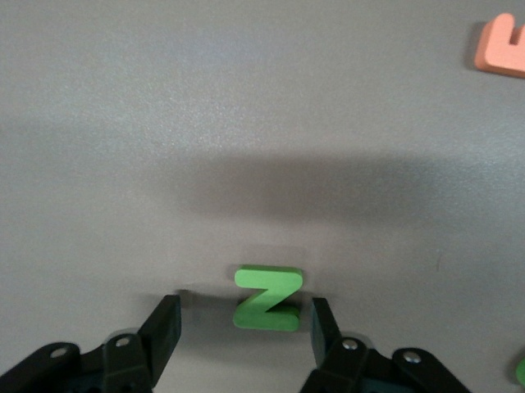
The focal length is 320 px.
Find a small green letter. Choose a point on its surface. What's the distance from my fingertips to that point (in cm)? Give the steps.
Where the fingertips would meet: pixel (245, 320), depth ≈ 16.4 cm
Small green letter: pixel (277, 282), depth ≈ 14.8 cm
Ahead = object depth − fingertip depth = 14.8 − 16.4 = -1.6 cm
Right of the fingertips ≈ 1.6 cm
Down from the fingertips ≈ -2.4 cm
Distance = √(ahead² + right² + down²) = √((-1.6)² + 1.6² + (-2.4)²) = 3.3 cm
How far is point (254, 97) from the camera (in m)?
0.143
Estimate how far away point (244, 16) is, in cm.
13.9
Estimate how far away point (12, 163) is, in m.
0.151
